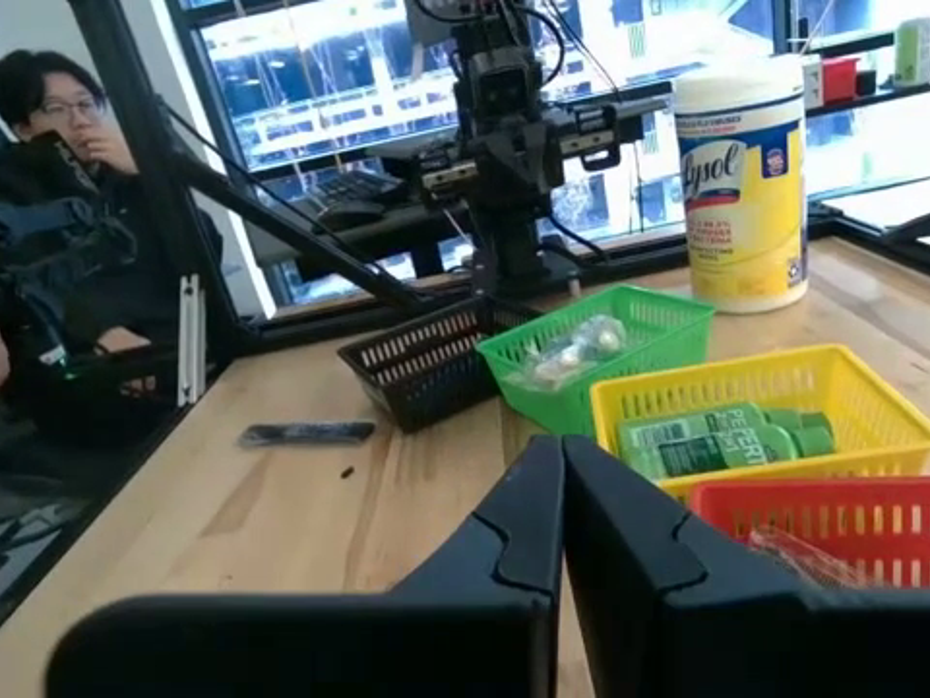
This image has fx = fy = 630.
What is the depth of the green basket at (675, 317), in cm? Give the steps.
Actual span ≈ 16.3 cm
Edges: (508, 400), (711, 315)
Span in pixels = sqrt((711 - 508)^2 + (400 - 315)^2) = 220 px
Distance from the camera = focal length * actual span / span in pixels = 630 * 16.3 / 220 = 46.7 cm
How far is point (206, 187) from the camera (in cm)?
68.4
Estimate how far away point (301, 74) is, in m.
3.163
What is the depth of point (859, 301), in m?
0.567
